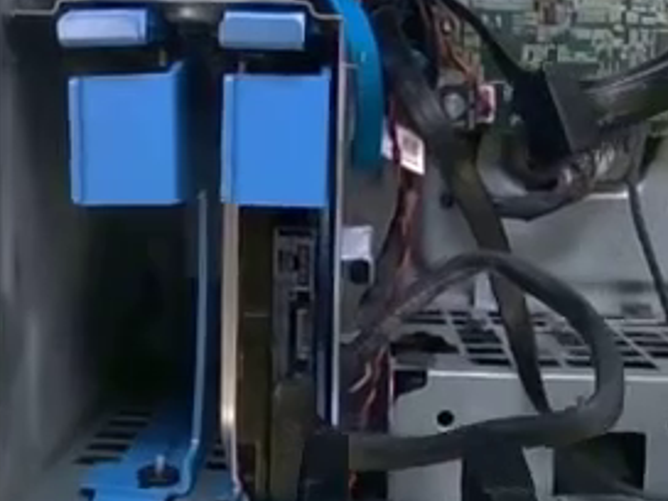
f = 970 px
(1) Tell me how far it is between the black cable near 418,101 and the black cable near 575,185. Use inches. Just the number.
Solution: 4.3
